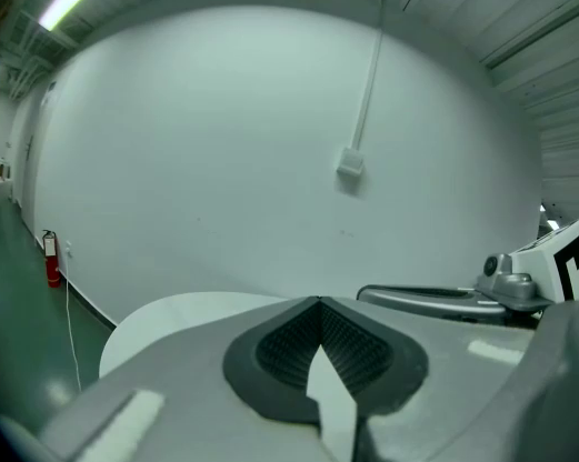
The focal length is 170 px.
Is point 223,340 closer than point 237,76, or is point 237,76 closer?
point 223,340

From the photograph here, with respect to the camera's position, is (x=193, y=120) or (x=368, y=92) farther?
(x=193, y=120)

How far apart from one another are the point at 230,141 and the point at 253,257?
448 millimetres

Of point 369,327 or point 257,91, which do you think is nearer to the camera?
point 369,327

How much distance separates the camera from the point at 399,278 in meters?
0.629

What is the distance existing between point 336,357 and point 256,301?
548mm

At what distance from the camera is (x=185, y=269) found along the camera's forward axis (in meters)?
0.675

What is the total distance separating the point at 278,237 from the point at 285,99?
0.534 m

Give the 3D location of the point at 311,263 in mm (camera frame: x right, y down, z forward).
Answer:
(83, 127, 637)

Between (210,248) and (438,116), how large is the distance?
3.855 feet

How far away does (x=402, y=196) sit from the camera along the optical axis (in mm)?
570

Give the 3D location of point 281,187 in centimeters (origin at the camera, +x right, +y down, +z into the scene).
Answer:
(-3.0, -15.8, 59.6)

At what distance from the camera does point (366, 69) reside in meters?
0.482

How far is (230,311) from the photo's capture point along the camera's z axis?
50.1cm

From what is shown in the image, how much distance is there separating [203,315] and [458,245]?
108.9cm

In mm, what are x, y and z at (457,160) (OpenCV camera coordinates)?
(790, -325, 517)

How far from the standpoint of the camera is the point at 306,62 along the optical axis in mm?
500

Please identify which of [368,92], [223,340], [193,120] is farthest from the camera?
[193,120]

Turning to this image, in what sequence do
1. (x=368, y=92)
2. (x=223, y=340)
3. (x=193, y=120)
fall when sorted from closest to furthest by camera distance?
(x=223, y=340)
(x=368, y=92)
(x=193, y=120)

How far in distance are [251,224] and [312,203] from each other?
0.783 ft

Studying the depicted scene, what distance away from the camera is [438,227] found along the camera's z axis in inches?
22.83

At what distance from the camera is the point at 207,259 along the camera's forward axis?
661mm

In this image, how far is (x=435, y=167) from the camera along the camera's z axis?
1.757 feet
